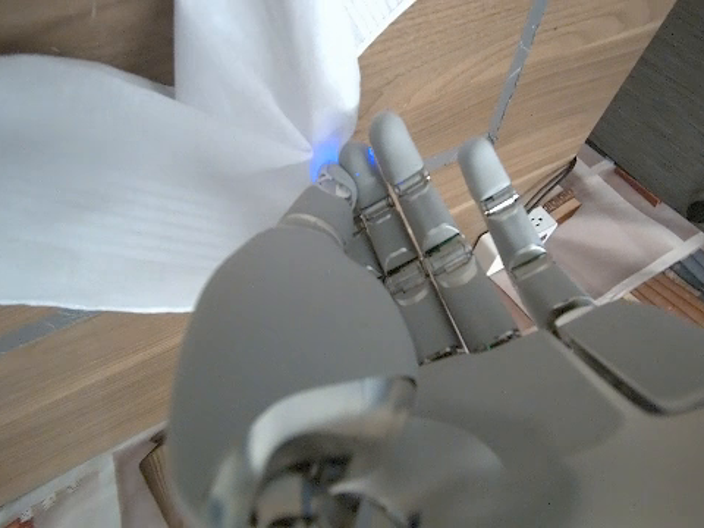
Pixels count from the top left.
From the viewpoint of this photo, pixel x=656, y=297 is 499mm away.
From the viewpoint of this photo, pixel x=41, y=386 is 309mm away.
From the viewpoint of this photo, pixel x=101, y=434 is 420mm away.
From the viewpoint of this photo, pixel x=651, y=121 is 1268mm away.
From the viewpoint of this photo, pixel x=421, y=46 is 235mm away.
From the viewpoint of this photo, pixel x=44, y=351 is 281mm away.
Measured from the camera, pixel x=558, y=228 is 587mm away.
